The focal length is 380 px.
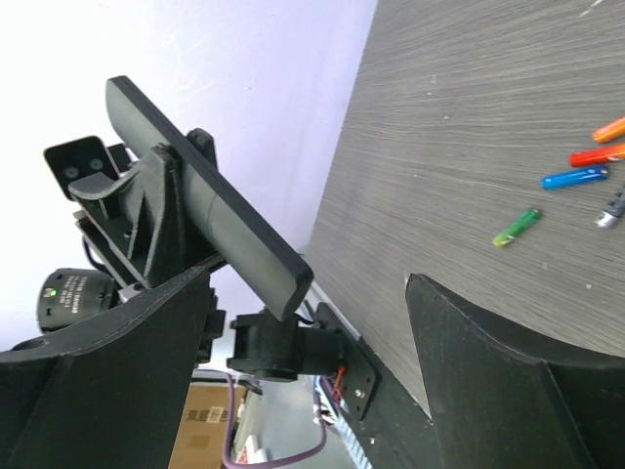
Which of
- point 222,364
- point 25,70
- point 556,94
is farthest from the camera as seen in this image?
point 25,70

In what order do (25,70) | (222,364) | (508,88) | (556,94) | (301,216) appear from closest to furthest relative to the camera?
(556,94) < (508,88) < (222,364) < (25,70) < (301,216)

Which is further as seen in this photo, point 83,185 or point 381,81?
point 381,81

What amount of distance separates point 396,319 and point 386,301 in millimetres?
32

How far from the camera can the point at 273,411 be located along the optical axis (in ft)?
2.36

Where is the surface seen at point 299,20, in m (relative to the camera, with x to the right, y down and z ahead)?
(-0.026, -0.374, 0.663)

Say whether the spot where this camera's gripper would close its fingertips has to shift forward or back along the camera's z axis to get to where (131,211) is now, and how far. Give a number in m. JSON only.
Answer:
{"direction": "forward", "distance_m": 0.079}

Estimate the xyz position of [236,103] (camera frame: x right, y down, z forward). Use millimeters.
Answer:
(-136, -231, 671)

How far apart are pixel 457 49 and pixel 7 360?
481 millimetres

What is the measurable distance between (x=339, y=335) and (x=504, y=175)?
0.30 metres

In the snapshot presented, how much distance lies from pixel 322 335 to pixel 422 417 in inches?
6.70

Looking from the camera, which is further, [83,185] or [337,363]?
[337,363]

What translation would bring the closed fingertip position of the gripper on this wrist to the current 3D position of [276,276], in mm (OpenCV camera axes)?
(-13, -1, 9)

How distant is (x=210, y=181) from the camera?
0.17 metres

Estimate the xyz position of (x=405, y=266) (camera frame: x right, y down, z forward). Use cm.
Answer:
(10.5, 3.7, 43.8)

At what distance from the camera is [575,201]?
0.27m

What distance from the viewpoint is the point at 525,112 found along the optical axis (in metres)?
0.33

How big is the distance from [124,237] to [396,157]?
0.37 meters

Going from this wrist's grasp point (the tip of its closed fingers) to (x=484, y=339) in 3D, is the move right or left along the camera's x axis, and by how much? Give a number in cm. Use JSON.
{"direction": "right", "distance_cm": 4.1}

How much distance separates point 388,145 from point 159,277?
396mm

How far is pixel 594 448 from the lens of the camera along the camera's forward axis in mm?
56

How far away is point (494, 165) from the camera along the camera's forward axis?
345 millimetres

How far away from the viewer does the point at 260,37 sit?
2.144 ft

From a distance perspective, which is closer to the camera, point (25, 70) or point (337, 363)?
point (337, 363)

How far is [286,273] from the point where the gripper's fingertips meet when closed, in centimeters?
1.0

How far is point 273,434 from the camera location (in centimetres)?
69.8

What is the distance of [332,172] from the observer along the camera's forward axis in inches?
27.11
